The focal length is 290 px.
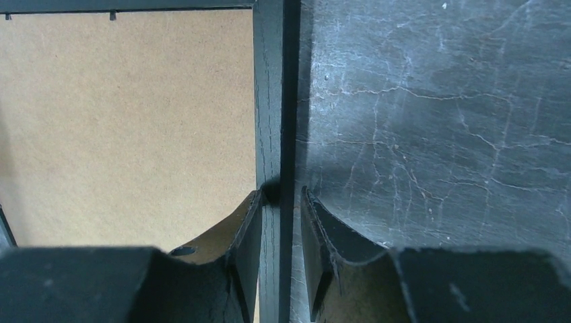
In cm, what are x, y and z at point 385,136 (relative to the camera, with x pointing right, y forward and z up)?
(4.4, 12.6, 1.1)

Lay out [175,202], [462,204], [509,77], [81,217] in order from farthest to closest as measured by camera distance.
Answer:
[81,217] → [175,202] → [462,204] → [509,77]

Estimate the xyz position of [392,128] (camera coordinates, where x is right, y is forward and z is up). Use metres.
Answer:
(0.046, 0.124, 0.015)

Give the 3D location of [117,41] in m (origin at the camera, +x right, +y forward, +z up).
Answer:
(-0.101, 0.176, 0.074)

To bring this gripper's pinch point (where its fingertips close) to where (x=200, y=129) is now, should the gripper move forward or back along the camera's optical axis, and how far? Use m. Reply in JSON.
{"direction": "forward", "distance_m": 0.021}

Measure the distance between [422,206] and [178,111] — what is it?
0.142 m

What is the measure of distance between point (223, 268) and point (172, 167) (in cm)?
15.0

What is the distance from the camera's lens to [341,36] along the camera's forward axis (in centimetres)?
12.1

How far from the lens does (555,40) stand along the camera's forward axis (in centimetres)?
9.1

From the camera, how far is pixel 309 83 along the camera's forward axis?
134 millimetres

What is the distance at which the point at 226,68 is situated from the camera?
148 millimetres

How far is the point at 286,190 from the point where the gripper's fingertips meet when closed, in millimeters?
7

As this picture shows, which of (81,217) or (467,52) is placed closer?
(467,52)

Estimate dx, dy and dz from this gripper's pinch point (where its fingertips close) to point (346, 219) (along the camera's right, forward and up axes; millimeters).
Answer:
(34, 0, -12)

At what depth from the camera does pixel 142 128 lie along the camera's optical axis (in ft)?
0.635

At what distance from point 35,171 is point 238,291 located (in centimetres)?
33.1

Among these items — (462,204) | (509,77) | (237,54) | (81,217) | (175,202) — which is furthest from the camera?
(81,217)

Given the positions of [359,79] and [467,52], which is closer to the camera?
[467,52]

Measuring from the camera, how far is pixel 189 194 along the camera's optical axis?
193 mm

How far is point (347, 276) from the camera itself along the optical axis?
0.045 metres

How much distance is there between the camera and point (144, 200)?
220 mm

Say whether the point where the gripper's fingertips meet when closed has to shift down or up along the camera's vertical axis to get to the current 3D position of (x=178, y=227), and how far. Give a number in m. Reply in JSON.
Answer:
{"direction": "down", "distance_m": 0.030}

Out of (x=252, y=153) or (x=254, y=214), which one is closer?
(x=254, y=214)

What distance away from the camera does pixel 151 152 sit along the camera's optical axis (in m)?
0.198

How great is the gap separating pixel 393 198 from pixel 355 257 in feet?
0.242

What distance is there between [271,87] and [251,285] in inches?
3.37

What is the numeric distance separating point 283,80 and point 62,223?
1.018 ft
